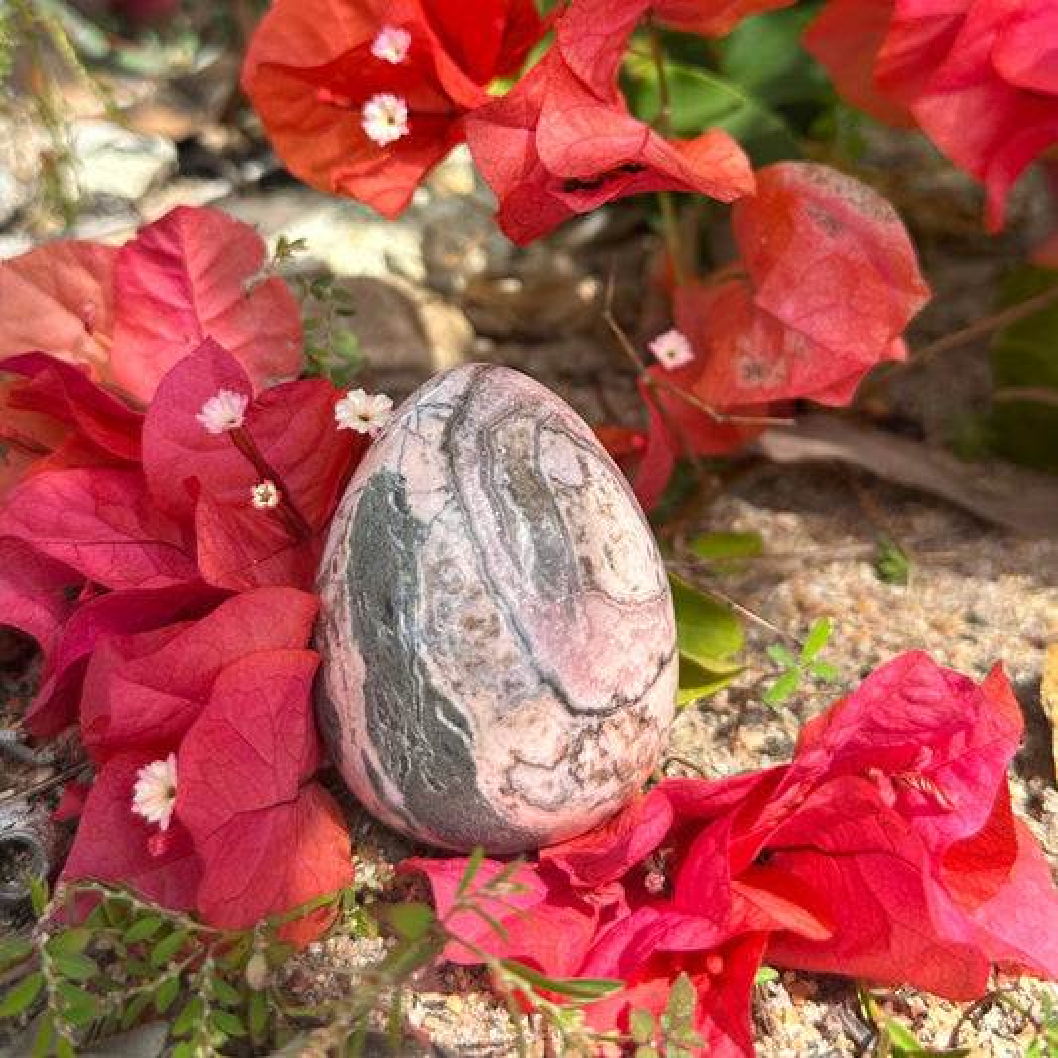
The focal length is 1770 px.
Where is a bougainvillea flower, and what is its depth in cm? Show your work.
Location: (219, 763)
Edges: (203, 620), (227, 925)
Span in pixels = sqrt((227 - 203)^2 + (925 - 620)^2) = 306 px
True span: about 4.2 cm
Distance = focal length * true span / span in pixels = 1770 * 4.2 / 306 = 24.3 cm
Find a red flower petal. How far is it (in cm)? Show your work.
Location: (261, 794)
Edges: (253, 654), (266, 912)
Span in pixels = sqrt((266 - 253)^2 + (912 - 654)^2) = 258 px
True span: about 3.5 cm
Distance = focal length * true span / span in pixels = 1770 * 3.5 / 258 = 24.0 cm
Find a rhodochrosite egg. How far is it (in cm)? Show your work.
Location: (491, 620)
Edges: (479, 366), (507, 850)
Span in pixels = sqrt((507 - 479)^2 + (850 - 366)^2) = 485 px
True span: about 6.6 cm
Distance = focal length * true span / span in pixels = 1770 * 6.6 / 485 = 24.1 cm
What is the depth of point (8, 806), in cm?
26.2
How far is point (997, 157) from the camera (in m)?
0.28
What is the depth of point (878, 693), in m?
0.24
